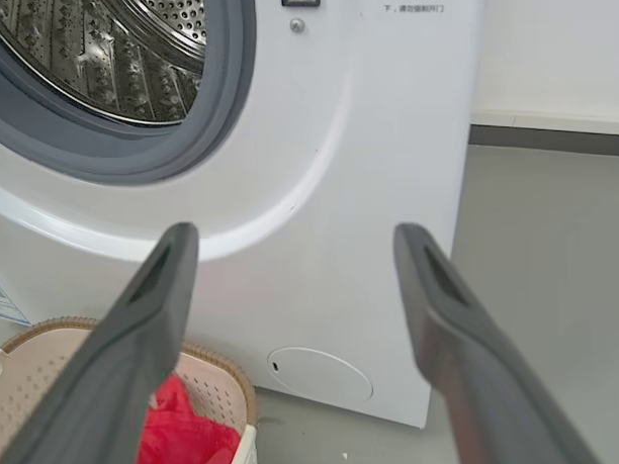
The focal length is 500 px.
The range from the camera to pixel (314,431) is 58.6 cm.
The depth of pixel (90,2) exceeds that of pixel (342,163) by 37.1 cm.
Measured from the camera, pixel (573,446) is 6.4 cm away.
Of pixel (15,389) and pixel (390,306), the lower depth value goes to pixel (390,306).
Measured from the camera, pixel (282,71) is 31.3 cm away.
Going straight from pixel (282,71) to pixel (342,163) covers 7.1 cm.
